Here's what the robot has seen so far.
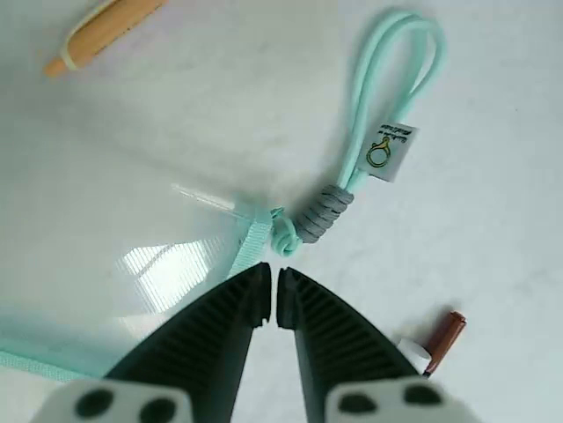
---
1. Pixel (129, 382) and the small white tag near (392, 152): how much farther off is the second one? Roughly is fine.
approx. 13 centimetres
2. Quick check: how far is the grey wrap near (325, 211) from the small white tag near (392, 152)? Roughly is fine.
approx. 5 centimetres
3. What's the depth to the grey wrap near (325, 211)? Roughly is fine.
approx. 22 centimetres
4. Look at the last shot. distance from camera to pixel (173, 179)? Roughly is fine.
approx. 21 centimetres
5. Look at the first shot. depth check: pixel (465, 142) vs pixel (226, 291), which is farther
pixel (465, 142)
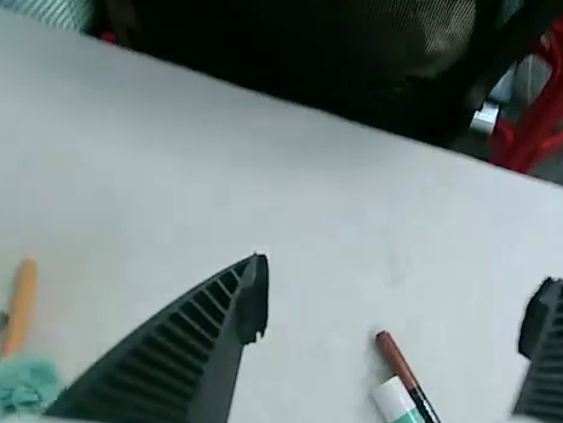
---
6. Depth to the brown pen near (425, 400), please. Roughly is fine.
approx. 37 centimetres
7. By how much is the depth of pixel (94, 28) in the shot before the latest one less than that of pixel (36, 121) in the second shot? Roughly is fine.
27 centimetres
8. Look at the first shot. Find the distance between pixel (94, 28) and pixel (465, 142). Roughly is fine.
approx. 20 centimetres
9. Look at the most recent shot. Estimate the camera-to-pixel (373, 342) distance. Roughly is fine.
approx. 38 centimetres
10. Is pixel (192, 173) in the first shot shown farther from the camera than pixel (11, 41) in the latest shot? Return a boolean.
false
